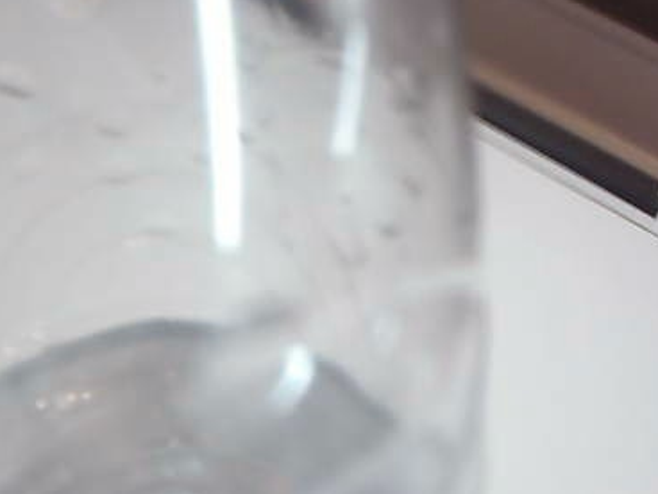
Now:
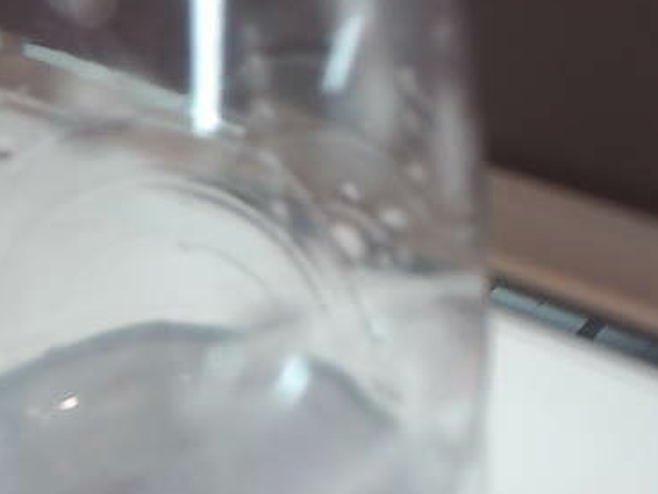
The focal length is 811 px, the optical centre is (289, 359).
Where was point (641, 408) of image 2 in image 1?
[594, 229]
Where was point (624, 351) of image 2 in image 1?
[586, 172]
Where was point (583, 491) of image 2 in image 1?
[526, 299]
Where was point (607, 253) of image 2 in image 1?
[584, 68]
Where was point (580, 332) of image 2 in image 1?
[543, 147]
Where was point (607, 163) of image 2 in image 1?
out of view
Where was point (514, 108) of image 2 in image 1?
out of view
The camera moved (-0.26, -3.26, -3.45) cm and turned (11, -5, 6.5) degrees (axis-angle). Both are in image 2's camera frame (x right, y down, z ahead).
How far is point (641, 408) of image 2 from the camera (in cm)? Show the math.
Same point in image 1: (594, 229)
Lens distortion: small
Corrected for the turn = (594, 229) rotated by (-11, 5, -6.5) degrees = (663, 345)
Shift in y = 345 - 408 = -63 px
Pixels from centre = 345 - 359 = -14 px
Depth = (focal length * move down - pixels from centre * move ahead) / shift = (811 * (-3.26) - (-14) * (-3.45)) / (-63) = (-2643.86 - 48.3) / (-63) = -2692.16 / (-63) = 42.7 cm
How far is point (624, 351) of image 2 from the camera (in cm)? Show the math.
Same point in image 1: (586, 172)
Lens distortion: small
Corrected for the turn = (586, 172) rotated by (-11, 5, -6.5) degrees = (644, 291)
Shift in y = 291 - 351 = -60 px
Pixels from centre = 291 - 359 = -68 px
Depth = (focal length * move down - pixels from centre * move ahead) / shift = (811 * (-3.26) - (-68) * (-3.45)) / (-60) = (-2643.86 - 234.6) / (-60) = -2878.46 / (-60) = 48.0 cm
